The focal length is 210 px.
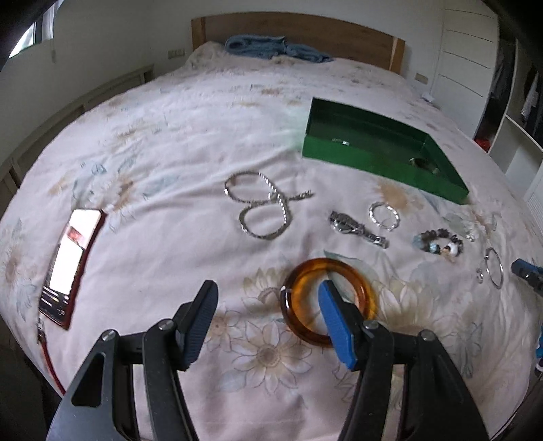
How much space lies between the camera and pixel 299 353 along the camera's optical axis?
133 millimetres

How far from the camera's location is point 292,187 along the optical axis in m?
0.24

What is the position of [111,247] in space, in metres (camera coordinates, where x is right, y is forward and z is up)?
(-0.172, 0.180, -0.020)

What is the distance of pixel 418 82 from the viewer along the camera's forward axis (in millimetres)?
1290

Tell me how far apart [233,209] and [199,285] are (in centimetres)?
8.5

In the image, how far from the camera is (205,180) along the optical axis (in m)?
0.24

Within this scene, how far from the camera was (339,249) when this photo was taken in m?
0.19

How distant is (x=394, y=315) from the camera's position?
0.14 meters

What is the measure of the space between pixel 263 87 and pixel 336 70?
863 millimetres

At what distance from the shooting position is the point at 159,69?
1.36m

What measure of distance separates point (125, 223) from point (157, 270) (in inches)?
3.27

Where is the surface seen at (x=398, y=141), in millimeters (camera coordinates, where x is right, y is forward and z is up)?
(277, 355, 185)

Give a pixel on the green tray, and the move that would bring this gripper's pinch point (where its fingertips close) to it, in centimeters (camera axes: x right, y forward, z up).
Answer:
(384, 159), offset (15.8, 11.4, 13.0)

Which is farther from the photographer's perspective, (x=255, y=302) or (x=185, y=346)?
(x=255, y=302)

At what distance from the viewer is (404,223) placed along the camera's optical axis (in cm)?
20.8

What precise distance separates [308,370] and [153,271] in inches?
6.04

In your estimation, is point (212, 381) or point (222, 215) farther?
point (222, 215)

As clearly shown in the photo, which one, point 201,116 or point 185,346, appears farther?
point 201,116
